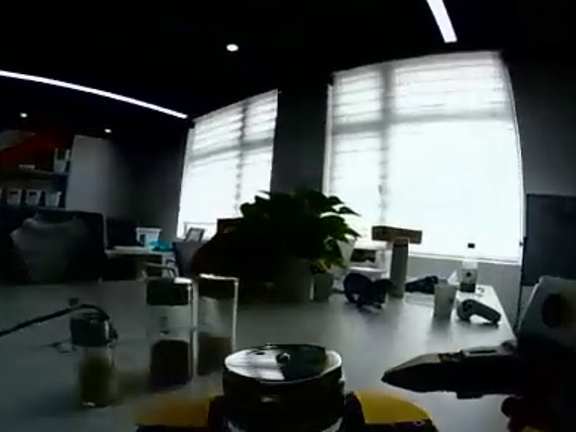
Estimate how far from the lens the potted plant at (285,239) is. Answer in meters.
The depth is 0.980 m.
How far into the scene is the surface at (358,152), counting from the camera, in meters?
Close to 2.683 m.
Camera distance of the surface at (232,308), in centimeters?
About 38.5 cm.
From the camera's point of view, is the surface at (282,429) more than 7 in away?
No
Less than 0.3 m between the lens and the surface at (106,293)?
No
